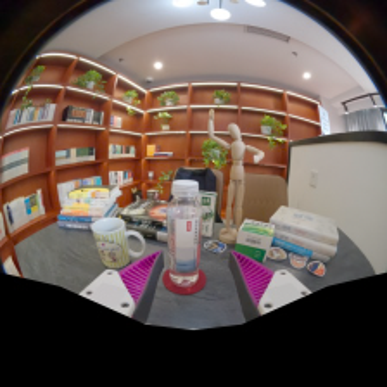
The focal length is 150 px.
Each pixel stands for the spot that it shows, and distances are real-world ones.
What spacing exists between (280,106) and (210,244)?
97.34 inches

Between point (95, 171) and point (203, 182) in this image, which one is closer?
point (203, 182)

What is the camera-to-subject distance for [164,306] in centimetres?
19.4

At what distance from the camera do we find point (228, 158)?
2.19 meters

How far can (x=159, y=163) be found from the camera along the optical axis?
2.57 m

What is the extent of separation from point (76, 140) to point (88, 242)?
5.388 feet

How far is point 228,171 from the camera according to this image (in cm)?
231.3

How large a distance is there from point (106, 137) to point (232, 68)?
2000 mm

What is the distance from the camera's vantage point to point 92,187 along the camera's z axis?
53.1 cm

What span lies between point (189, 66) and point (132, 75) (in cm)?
95.2

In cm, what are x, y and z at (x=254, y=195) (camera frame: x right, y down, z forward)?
(39.2, 2.2, 92.8)

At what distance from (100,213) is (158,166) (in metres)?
2.25

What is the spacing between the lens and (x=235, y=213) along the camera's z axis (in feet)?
1.33

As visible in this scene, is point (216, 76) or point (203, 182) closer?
point (203, 182)

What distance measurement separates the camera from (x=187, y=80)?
6.594 feet

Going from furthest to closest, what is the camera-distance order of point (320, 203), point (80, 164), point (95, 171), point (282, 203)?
point (95, 171) > point (80, 164) > point (282, 203) > point (320, 203)

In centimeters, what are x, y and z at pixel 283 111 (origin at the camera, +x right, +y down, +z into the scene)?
(135.8, -122.9, 172.5)

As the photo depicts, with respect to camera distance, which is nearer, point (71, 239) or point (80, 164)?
point (71, 239)

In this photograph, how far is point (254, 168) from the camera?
7.169 ft

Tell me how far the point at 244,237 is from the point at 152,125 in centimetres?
261.0

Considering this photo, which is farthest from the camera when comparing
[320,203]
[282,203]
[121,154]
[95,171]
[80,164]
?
[121,154]

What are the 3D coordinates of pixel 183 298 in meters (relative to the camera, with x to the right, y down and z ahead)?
(-0.018, 0.186, 0.218)

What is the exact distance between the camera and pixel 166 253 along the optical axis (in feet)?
1.16
